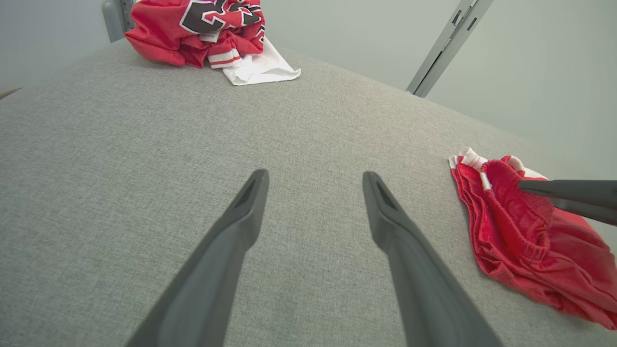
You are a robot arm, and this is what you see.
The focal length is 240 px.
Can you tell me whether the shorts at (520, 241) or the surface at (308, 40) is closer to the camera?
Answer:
Closer: the shorts at (520, 241)
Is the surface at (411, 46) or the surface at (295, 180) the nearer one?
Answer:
The surface at (295, 180) is in front.
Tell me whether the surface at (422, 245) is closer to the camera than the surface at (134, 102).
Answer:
yep
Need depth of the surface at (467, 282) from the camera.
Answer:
That's 0.204 metres.
